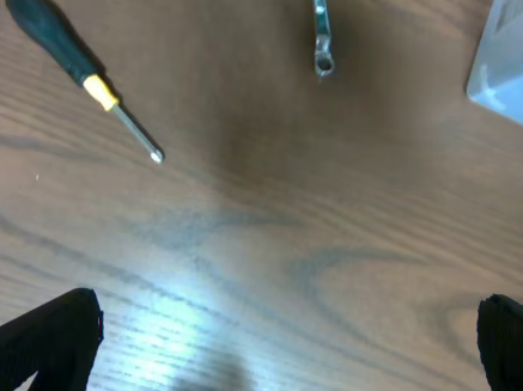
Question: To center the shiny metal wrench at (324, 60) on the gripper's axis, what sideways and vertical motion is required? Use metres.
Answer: 0.026 metres right; 0.021 metres up

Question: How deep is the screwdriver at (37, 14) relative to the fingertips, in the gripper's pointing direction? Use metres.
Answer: 0.208 metres

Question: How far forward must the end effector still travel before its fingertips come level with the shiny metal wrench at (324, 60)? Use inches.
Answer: 9.2 inches

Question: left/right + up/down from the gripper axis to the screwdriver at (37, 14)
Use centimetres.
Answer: 16.9 centimetres left; 5.6 centimetres up

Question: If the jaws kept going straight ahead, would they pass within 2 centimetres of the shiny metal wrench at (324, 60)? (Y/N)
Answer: N

